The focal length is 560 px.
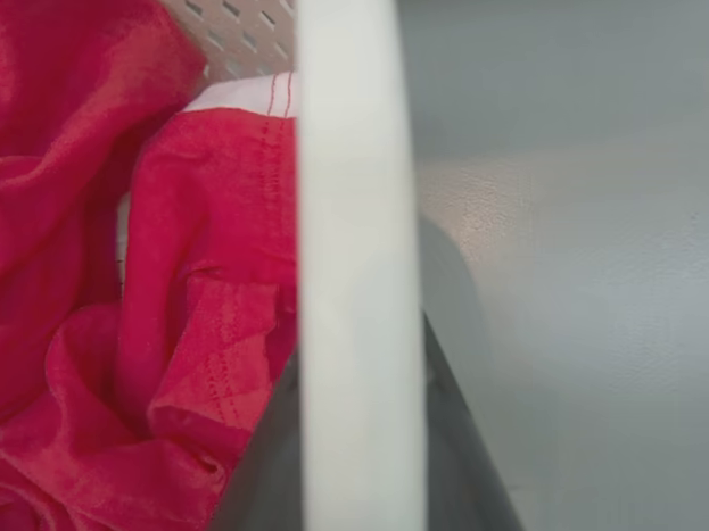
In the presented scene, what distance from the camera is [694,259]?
190 millimetres

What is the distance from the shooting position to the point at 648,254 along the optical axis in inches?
7.62

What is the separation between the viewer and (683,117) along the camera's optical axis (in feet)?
0.640

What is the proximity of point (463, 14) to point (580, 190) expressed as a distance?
0.079 meters

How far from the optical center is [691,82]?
195 mm

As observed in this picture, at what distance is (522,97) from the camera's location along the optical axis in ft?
0.690

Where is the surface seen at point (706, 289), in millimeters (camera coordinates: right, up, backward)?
(122, -8, -188)

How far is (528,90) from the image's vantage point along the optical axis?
0.690 ft

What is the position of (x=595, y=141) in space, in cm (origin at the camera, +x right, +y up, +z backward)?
(8.8, 4.5, -20.3)

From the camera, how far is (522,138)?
207 mm

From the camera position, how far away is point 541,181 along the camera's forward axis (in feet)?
0.673

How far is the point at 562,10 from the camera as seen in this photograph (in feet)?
0.691

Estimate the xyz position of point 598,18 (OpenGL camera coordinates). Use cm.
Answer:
(9.0, 9.1, -20.7)
